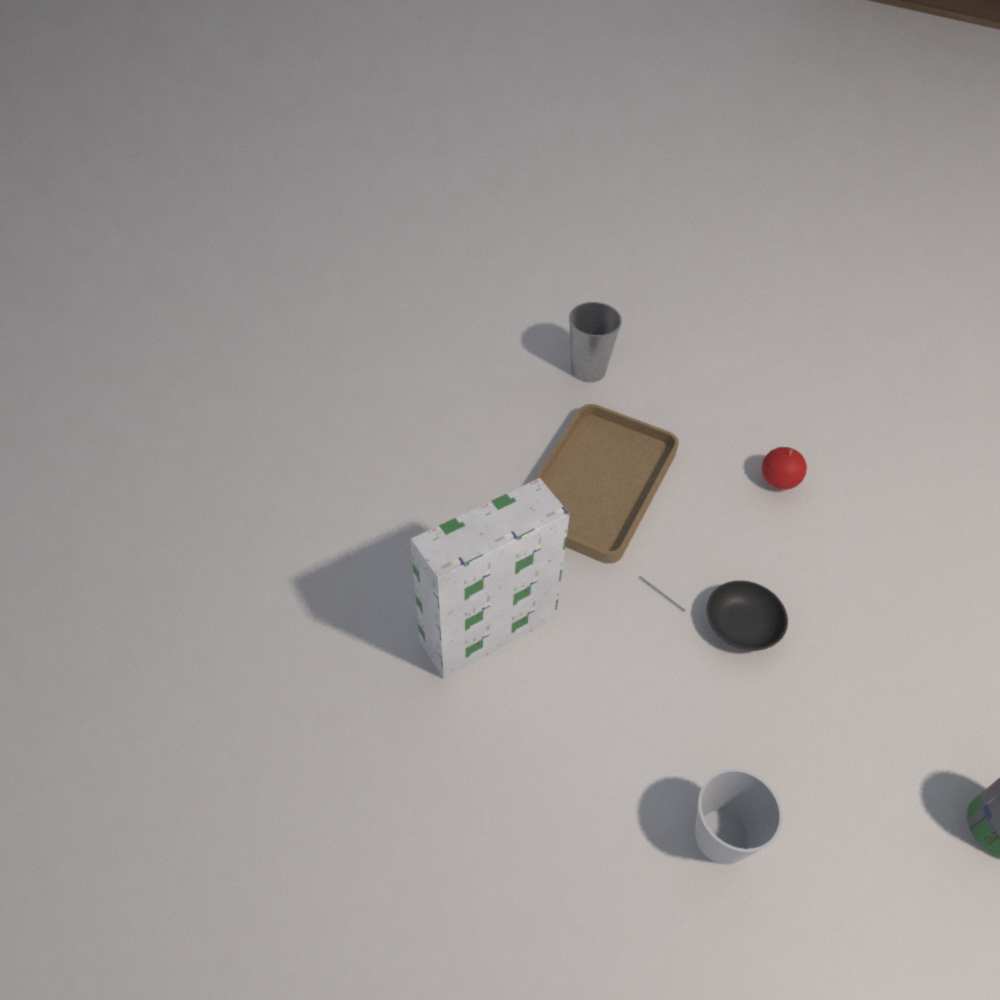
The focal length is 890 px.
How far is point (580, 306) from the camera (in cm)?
135.4
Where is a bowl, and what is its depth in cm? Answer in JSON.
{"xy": [747, 615], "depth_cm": 113.6}
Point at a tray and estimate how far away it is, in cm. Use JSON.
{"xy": [606, 478], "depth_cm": 127.4}
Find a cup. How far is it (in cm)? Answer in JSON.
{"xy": [592, 347], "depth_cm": 133.0}
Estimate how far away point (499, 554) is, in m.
0.939
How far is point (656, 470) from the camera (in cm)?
128.5
